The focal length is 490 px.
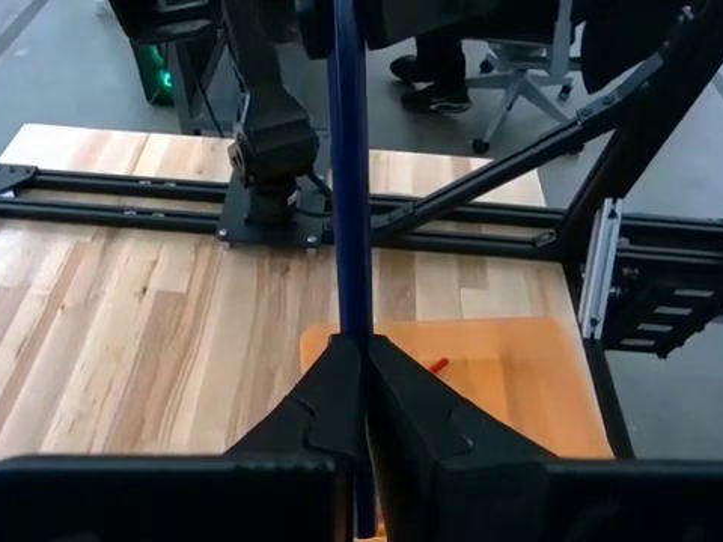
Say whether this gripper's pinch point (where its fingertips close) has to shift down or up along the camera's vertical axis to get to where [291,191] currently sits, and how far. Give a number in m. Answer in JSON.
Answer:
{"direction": "up", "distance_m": 0.112}

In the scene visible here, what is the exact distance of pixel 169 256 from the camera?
57.3 cm

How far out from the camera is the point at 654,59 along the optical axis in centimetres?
42.7

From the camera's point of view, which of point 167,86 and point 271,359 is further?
point 167,86

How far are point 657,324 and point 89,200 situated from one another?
0.778 metres

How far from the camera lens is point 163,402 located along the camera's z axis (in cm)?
46.5

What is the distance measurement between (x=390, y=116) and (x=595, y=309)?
5.617ft

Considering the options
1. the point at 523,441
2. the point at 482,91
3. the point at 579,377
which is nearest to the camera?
the point at 523,441

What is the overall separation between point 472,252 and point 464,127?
1.624 metres

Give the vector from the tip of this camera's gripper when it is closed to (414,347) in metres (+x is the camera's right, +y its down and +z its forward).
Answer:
(0.054, 0.060, 0.410)

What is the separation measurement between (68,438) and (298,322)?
0.250 metres

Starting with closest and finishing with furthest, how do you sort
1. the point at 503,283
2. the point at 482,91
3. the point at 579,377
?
the point at 579,377 < the point at 503,283 < the point at 482,91

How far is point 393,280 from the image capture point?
1.907 ft

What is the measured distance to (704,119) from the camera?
7.725 feet

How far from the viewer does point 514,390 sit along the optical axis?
1.671 ft

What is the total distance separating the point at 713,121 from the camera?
235.0 cm

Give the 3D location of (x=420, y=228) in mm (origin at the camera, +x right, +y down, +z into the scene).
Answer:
(73, -54, 623)

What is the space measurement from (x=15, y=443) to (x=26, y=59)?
2.551 m

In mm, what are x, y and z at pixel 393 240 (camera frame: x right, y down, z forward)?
(38, -38, 603)

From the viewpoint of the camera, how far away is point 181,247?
1.912 feet

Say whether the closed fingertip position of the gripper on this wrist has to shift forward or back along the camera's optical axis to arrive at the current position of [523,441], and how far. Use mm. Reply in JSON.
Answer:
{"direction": "back", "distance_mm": 45}

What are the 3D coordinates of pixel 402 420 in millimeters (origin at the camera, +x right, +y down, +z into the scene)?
(6, 23, 74)

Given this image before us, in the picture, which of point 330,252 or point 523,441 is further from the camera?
point 330,252

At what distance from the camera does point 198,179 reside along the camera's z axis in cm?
63.9

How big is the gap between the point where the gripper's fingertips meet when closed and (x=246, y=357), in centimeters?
41.8

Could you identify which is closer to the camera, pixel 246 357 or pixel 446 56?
pixel 246 357

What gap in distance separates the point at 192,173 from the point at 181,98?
3.928 feet
